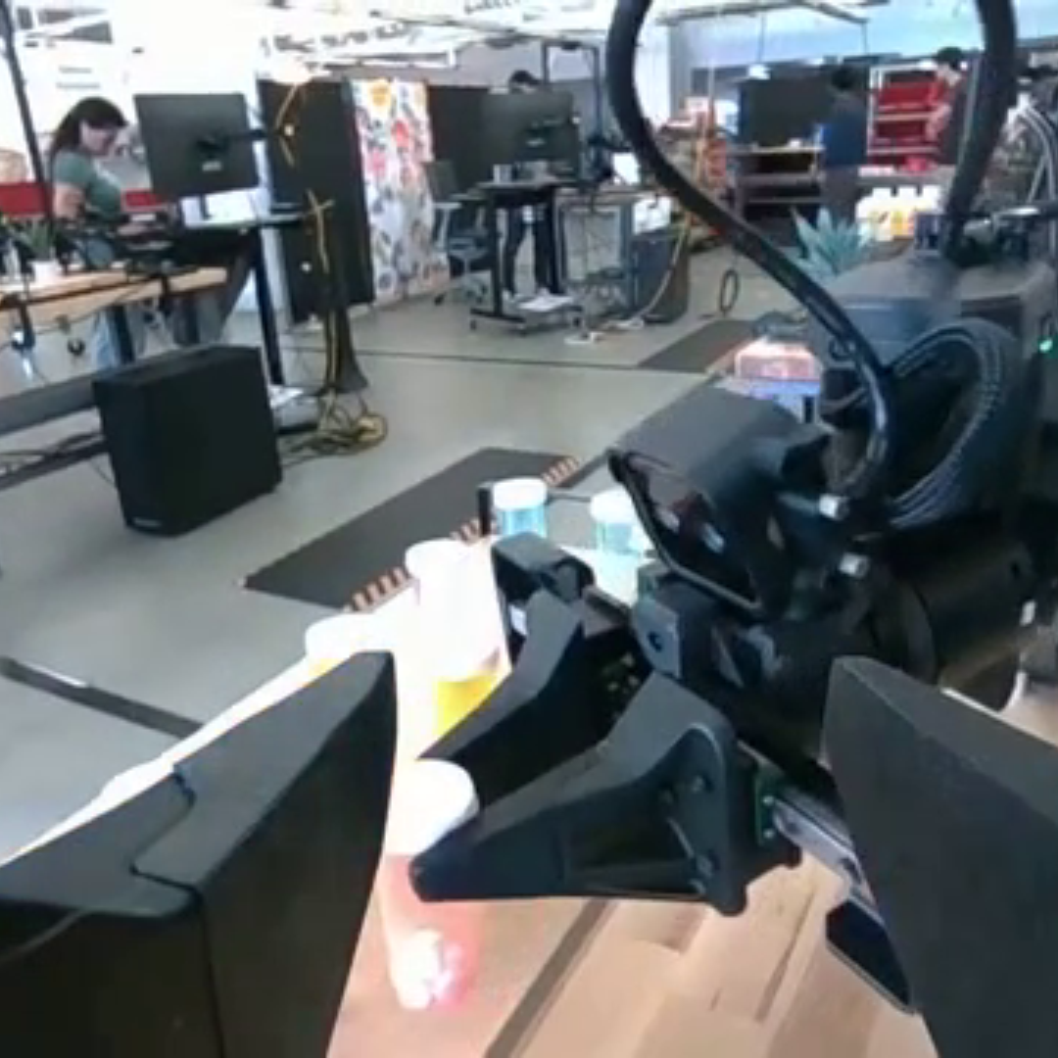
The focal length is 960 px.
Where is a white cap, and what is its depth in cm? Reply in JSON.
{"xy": [436, 797], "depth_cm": 23.0}
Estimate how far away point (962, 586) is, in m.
0.237
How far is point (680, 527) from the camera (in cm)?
25.2
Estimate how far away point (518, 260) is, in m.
5.977
